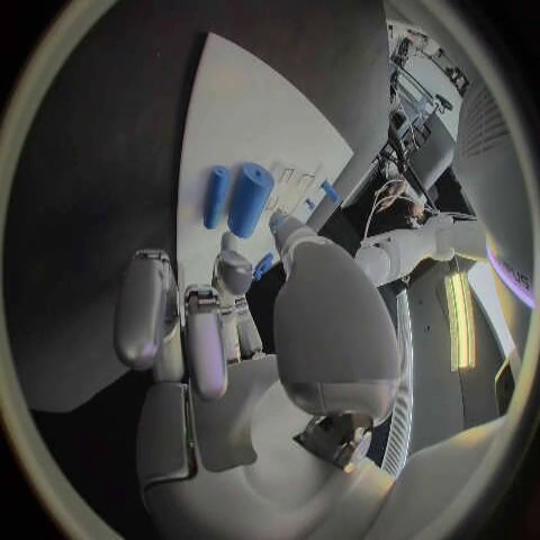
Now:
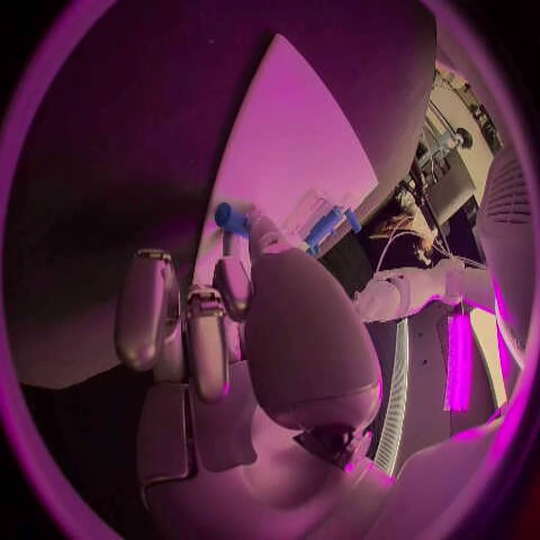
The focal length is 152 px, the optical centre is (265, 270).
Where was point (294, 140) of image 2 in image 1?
[245, 119]
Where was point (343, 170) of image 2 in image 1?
[308, 142]
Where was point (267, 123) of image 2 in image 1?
[215, 110]
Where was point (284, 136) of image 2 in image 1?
[234, 118]
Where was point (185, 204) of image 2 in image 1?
[156, 194]
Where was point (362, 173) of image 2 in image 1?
[332, 144]
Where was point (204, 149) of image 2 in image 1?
[165, 143]
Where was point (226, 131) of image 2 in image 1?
[181, 124]
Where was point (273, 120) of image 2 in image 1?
[221, 106]
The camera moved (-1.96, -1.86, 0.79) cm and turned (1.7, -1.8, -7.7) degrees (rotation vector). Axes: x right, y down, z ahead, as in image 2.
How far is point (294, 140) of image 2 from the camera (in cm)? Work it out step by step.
Same point in image 1: (245, 119)
Lens distortion: too large to triangulate
Depth by eye ≈ 8.9 cm
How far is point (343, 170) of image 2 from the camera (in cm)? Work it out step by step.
Same point in image 1: (308, 142)
Lens distortion: too large to triangulate
Depth by eye ≈ 15.8 cm
